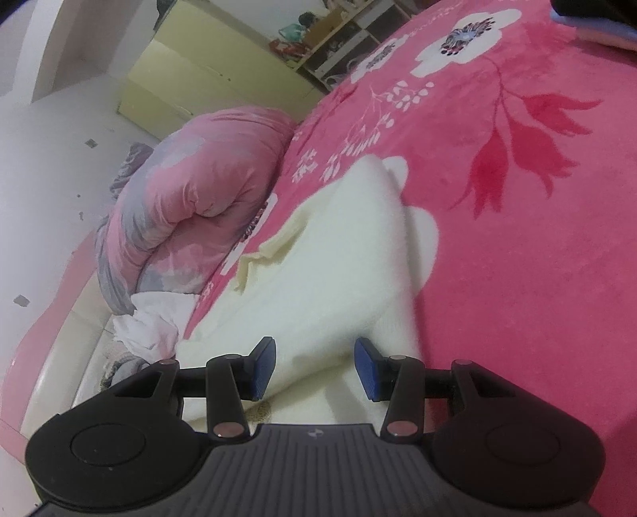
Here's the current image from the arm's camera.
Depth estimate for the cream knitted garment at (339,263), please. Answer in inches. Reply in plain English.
About 8 inches.
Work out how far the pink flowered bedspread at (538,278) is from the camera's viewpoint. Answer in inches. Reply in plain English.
Approximately 4 inches.
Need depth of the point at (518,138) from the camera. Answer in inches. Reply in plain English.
Estimated at 6 inches.
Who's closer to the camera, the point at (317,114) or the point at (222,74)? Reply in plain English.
The nearer one is the point at (317,114).
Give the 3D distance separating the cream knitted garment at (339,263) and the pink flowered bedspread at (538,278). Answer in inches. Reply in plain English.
The distance is about 5 inches.
